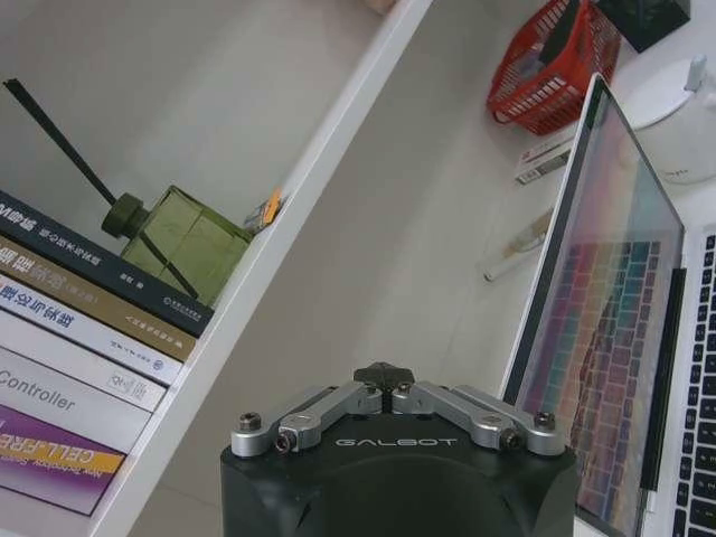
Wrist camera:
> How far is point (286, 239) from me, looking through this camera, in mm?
332 mm
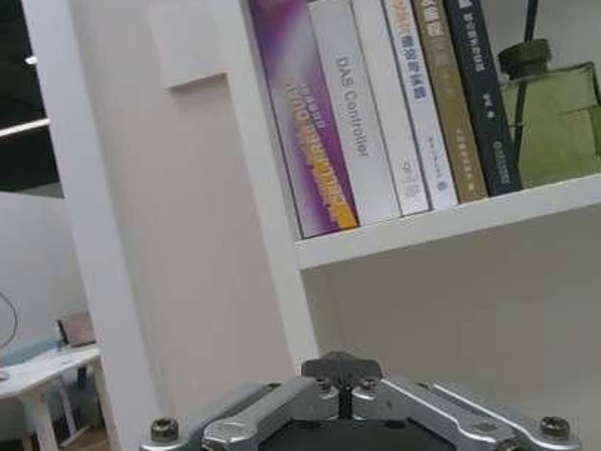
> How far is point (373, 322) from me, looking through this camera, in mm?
601 mm
